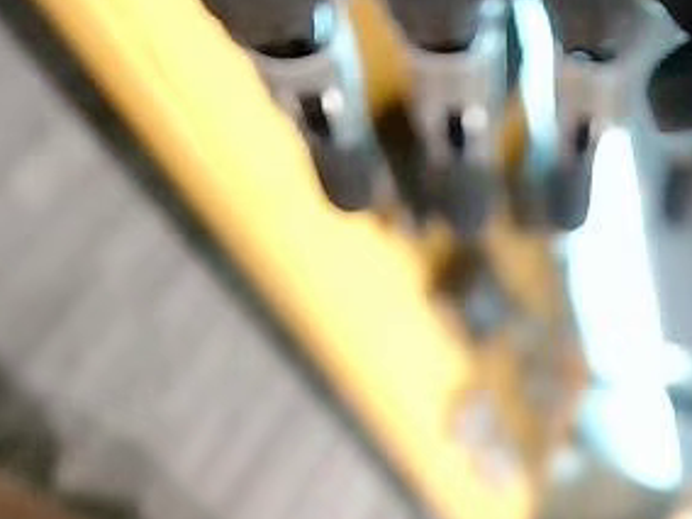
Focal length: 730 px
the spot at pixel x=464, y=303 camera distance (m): 0.829
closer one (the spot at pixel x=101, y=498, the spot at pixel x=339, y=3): spot at pixel x=339, y=3
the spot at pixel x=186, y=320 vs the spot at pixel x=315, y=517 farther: spot at pixel x=315, y=517
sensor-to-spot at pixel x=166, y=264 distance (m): 0.834
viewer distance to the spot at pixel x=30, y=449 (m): 0.749
